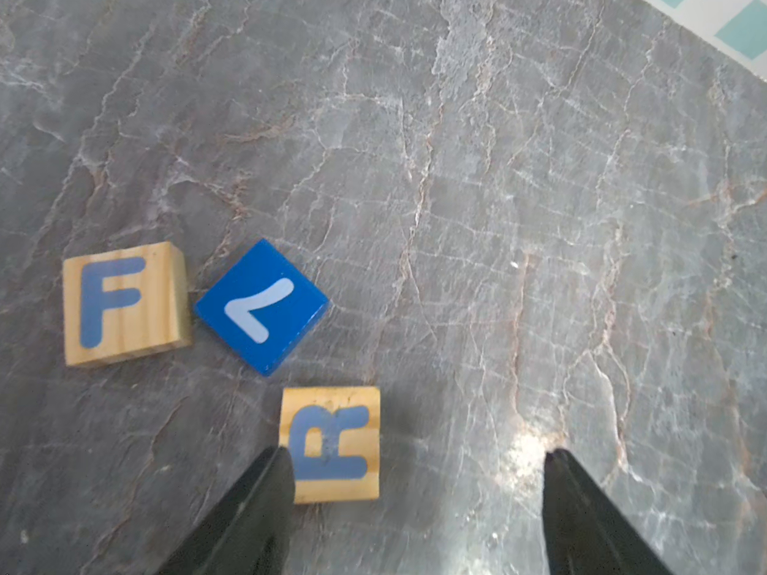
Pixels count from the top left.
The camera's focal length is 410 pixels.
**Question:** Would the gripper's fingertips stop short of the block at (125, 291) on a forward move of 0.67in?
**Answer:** yes

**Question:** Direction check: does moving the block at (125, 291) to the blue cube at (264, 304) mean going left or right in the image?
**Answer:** right

